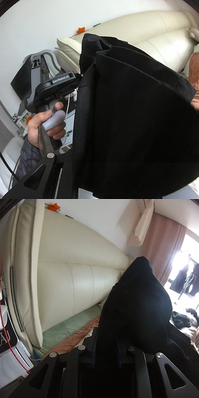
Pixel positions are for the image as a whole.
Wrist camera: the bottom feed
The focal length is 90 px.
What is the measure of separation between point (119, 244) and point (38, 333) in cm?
128.4

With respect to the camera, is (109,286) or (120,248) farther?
(120,248)

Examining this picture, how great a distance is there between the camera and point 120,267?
3.966ft

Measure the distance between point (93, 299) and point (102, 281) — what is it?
0.628 ft

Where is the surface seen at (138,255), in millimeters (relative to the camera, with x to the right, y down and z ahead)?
(691, -804, 1477)

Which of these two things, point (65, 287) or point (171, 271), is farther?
point (171, 271)

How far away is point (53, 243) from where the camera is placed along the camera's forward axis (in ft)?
1.015

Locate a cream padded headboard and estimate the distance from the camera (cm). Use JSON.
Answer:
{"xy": [74, 275], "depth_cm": 50.2}

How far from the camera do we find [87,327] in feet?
2.076

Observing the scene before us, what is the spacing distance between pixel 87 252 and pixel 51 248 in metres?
0.273

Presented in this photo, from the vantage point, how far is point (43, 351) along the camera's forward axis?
0.358 meters

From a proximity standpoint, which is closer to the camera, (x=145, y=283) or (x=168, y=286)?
(x=145, y=283)

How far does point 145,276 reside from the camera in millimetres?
98

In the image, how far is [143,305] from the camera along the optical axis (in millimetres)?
90

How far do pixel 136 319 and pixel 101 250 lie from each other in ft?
2.260

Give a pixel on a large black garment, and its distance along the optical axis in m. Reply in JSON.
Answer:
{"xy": [136, 306], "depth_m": 0.090}

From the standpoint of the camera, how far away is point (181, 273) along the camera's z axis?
1349mm

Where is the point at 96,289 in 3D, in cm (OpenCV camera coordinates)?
(-2.7, -6.8, 73.8)

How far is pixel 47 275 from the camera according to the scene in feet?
1.106
